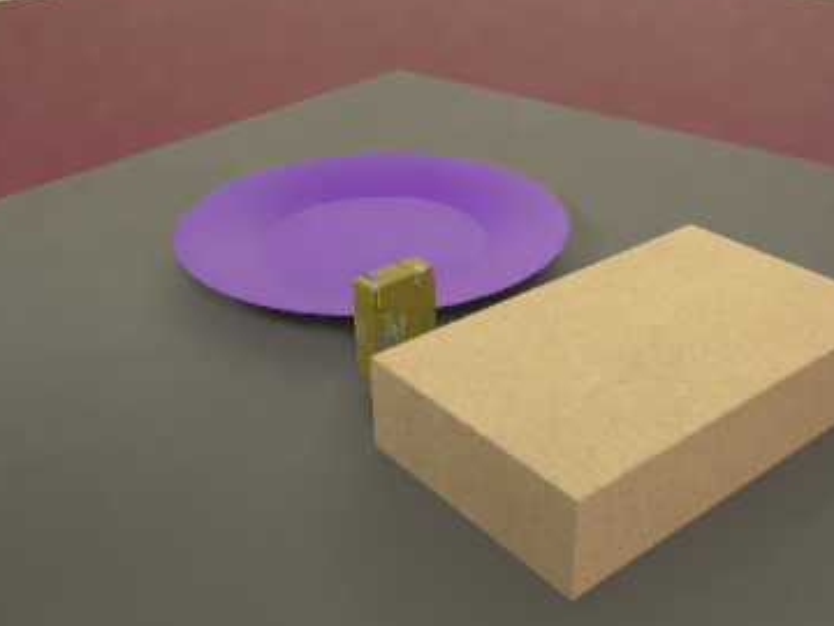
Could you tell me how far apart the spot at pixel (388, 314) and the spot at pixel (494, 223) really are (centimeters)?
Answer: 18.0
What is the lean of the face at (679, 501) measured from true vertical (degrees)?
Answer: 0
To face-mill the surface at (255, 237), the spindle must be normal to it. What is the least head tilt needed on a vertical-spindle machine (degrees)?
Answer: 16
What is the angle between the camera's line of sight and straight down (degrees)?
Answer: 61
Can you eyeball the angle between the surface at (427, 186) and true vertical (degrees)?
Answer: 73
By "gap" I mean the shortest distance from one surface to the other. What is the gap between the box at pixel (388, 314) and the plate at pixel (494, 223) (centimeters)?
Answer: 0.6
